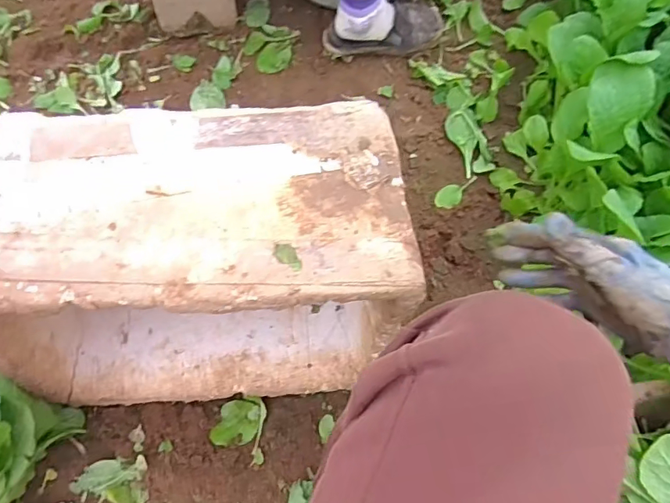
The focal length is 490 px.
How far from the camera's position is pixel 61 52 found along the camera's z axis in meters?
0.934

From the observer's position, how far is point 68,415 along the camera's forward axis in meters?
0.615

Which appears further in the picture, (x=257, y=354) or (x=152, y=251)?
(x=257, y=354)

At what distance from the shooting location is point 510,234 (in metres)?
0.485

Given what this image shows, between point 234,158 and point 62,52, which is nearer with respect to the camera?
point 234,158

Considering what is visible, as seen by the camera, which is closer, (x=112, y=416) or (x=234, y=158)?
(x=234, y=158)

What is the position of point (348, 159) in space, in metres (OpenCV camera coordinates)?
(0.011, -0.088, 0.482)

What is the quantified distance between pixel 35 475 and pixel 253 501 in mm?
283

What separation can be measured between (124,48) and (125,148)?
62.4 centimetres

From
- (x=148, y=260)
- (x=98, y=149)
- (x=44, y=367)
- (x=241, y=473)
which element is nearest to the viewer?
(x=148, y=260)

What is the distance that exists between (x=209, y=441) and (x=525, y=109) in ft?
2.612

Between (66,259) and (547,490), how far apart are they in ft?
1.286

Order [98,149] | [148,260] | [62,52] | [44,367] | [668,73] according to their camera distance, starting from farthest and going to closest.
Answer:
[62,52] > [668,73] > [44,367] > [98,149] > [148,260]

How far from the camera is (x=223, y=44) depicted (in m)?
0.964

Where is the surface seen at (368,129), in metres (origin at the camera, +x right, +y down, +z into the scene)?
(0.032, -0.122, 0.503)

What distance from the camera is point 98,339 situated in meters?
0.664

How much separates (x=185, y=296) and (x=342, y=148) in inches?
8.31

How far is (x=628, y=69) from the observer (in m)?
0.733

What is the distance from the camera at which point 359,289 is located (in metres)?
0.417

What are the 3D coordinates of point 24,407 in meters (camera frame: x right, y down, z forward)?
(-0.351, 0.177, 0.518)

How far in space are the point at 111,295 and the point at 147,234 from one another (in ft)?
0.205

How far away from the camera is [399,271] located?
42.8 centimetres

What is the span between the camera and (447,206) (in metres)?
0.854
